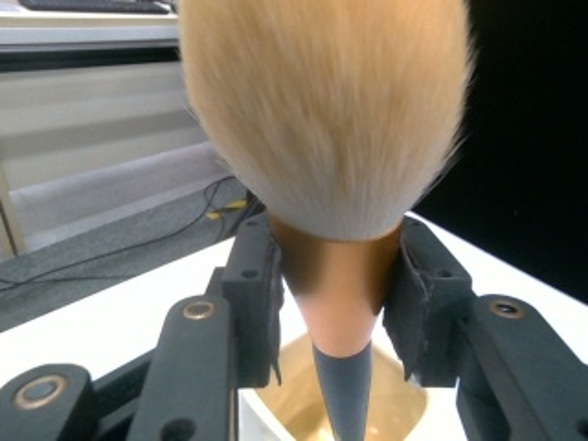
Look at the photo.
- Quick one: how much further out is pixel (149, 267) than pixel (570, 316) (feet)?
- about 3.2ft
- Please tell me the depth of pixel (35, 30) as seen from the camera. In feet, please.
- about 3.0ft
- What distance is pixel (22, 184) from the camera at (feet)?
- about 4.1ft
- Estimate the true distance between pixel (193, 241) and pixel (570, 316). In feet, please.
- about 4.4ft
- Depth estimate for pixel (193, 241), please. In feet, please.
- about 5.1ft
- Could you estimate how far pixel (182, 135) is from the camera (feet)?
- about 5.2ft
